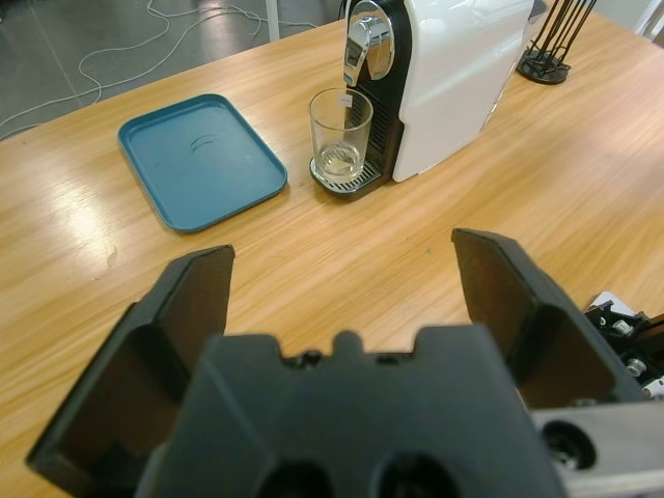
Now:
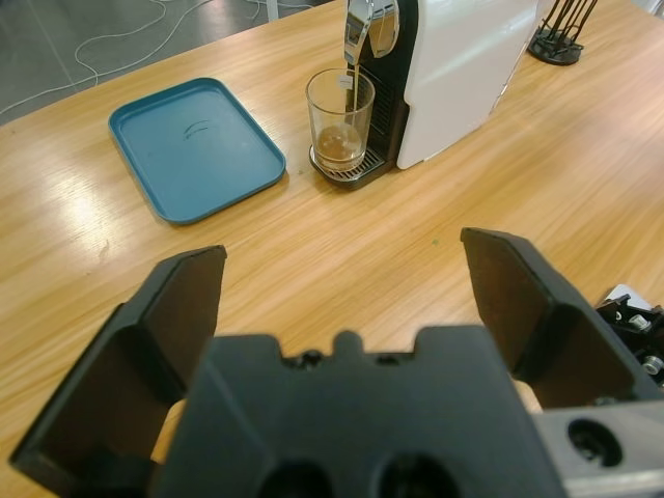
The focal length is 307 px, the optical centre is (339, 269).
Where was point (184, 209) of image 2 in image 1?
[189, 217]
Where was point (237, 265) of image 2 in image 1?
[240, 270]
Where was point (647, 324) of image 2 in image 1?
[630, 328]
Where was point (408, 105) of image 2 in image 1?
[403, 123]
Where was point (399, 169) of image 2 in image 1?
[395, 182]
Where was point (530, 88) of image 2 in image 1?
[519, 106]
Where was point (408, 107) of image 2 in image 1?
[403, 124]
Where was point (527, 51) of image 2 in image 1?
[516, 71]
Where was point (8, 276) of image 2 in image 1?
[18, 281]
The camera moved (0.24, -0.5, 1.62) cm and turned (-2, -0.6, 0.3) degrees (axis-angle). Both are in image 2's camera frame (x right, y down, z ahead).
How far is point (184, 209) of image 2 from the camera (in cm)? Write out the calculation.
Match in image 1: (189, 217)
Lens distortion: small
Without the rotation = (189, 217) rotated by (2, 0.6, -0.3) degrees = (192, 207)
Disparity in x = 192 - 184 = 8 px, too small to triangulate
Depth: about 37.3 cm
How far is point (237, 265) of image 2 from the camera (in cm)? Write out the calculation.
Match in image 1: (240, 270)
Lens distortion: small
Without the rotation = (240, 270) rotated by (2, 0.6, -0.3) degrees = (243, 260)
Disparity in x = 243 - 237 = 6 px, too small to triangulate
Depth: about 34.6 cm
